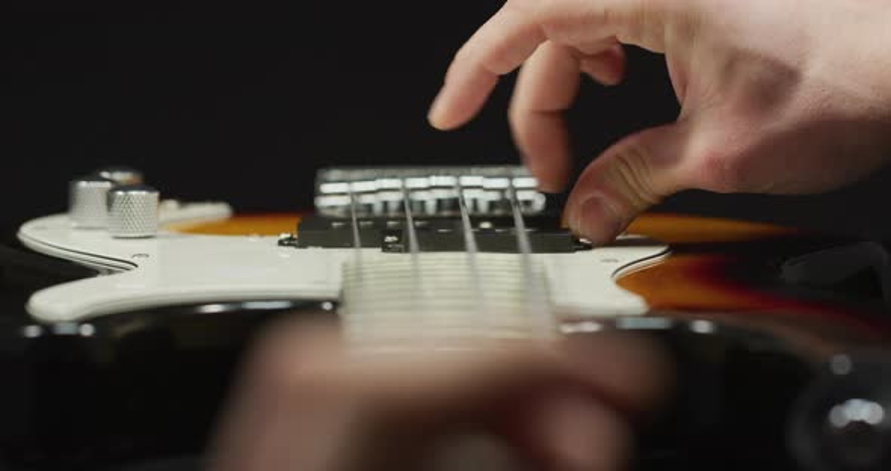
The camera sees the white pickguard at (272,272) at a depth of 57.3 cm.
